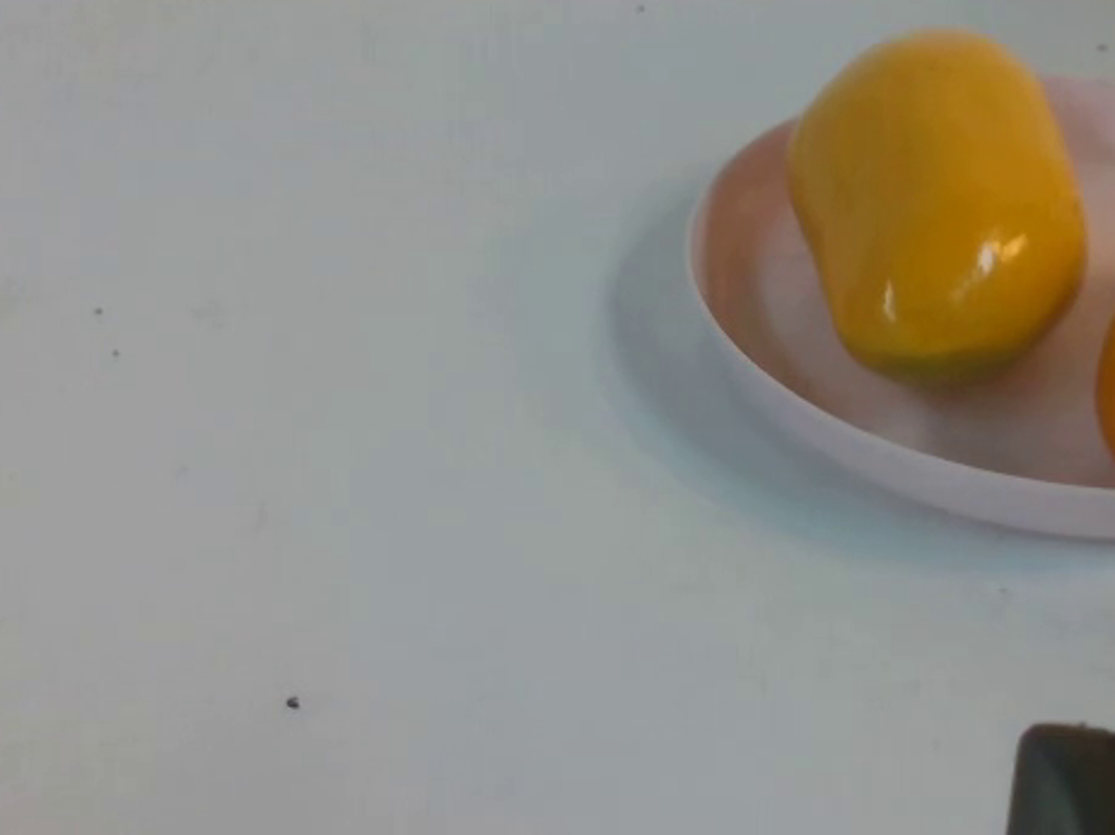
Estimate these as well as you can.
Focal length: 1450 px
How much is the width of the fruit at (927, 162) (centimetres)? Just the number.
5.6
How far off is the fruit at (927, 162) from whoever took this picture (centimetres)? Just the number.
30.5
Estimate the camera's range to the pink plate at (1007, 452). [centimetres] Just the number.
32.2
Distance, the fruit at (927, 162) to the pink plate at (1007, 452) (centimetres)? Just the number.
6.5
